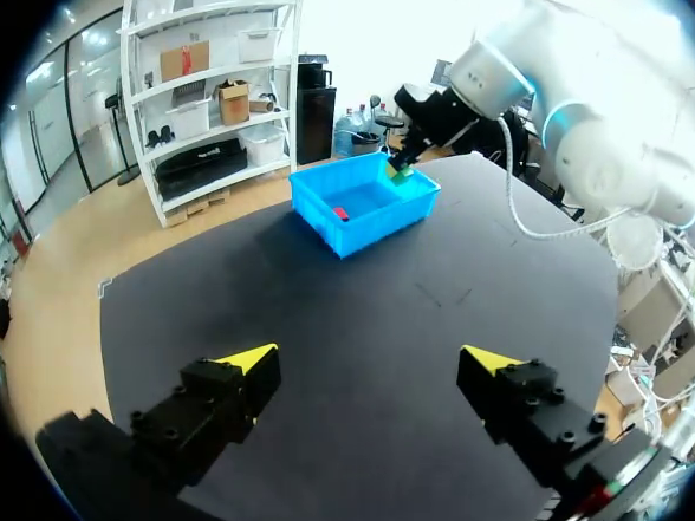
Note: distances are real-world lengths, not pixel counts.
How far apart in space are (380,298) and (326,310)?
0.074 m

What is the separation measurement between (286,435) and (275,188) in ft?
5.898

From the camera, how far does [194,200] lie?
1.552m

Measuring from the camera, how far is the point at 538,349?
10.99 inches

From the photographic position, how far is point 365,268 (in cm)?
37.1

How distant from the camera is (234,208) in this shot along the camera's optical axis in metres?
1.602

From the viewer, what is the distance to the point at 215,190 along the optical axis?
162.8 cm

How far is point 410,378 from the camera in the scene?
0.852 feet

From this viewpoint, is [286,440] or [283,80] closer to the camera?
[286,440]

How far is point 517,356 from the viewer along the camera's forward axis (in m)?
0.274

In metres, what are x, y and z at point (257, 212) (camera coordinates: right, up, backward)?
(-0.174, 0.092, -0.450)

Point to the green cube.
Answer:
(401, 174)

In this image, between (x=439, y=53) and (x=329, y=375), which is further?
(x=439, y=53)

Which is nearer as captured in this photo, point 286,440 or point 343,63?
point 286,440

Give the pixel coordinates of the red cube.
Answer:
[339, 214]

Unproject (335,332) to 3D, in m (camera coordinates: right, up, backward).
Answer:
(-0.016, -0.089, -0.299)

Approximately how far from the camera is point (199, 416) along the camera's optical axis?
5.1cm

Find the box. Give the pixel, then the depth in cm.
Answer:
[381,217], 37.2 cm

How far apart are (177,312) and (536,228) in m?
0.768

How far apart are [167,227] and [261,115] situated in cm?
103.1
